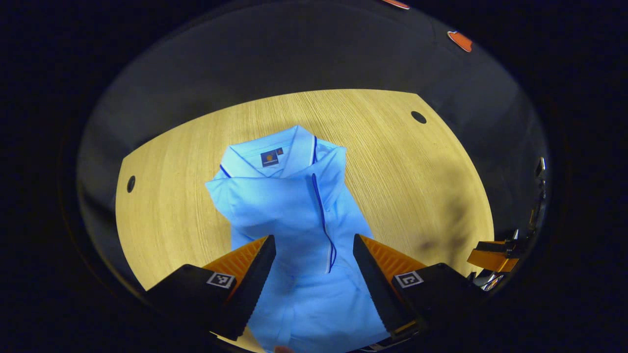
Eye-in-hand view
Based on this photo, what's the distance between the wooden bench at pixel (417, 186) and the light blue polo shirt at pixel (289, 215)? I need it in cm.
Somewhere around 24.8 centimetres.
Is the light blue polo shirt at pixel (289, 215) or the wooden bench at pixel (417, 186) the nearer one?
The closer one is the light blue polo shirt.
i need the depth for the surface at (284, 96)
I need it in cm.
Depth: 33.8 centimetres.
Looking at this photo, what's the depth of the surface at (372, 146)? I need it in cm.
It's about 29.3 centimetres away.
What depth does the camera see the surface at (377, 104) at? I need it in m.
Somewhere near 0.354 metres.
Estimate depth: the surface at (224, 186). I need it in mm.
I'd estimate 236 millimetres.
